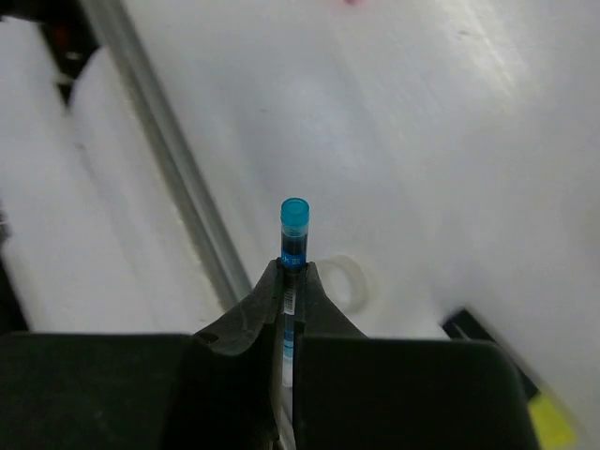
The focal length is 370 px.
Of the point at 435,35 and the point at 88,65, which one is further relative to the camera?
the point at 88,65

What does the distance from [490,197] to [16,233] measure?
2.797 feet

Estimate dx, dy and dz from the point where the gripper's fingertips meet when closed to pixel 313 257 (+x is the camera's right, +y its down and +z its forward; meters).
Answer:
(0.011, 0.013, 0.192)

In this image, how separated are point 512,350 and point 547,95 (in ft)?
0.570

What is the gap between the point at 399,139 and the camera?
0.279 m

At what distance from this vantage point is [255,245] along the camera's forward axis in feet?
1.242

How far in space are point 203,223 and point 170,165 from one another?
0.272 feet

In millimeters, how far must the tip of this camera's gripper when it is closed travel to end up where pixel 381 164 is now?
168

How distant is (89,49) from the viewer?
468 mm

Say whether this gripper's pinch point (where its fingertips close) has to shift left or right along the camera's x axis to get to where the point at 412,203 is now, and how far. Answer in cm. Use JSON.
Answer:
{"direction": "right", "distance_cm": 8.6}

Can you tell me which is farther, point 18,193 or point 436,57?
point 18,193

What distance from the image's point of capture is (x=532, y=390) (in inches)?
9.79

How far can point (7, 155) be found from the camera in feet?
2.232

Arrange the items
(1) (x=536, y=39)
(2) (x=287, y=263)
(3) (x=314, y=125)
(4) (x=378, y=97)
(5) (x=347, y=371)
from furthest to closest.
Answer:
(3) (x=314, y=125)
(4) (x=378, y=97)
(1) (x=536, y=39)
(2) (x=287, y=263)
(5) (x=347, y=371)

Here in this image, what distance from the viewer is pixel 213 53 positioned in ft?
1.197

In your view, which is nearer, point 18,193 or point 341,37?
point 341,37

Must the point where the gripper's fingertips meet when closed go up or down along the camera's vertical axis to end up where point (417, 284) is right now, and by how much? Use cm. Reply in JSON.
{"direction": "down", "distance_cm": 3.0}

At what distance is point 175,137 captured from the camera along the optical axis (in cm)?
41.8

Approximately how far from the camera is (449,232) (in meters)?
0.271

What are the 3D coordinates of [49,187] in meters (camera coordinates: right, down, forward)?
(-0.435, -0.058, 0.611)

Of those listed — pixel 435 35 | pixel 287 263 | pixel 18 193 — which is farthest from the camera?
pixel 18 193

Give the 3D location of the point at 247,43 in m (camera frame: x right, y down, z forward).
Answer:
(-0.056, -0.166, 0.340)

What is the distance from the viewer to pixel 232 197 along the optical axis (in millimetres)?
385

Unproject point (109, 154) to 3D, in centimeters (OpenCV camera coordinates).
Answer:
(-26.6, -9.1, 48.8)

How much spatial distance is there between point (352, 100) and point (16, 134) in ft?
2.154

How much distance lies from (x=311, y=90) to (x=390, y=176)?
10.1 cm

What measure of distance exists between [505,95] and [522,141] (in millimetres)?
32
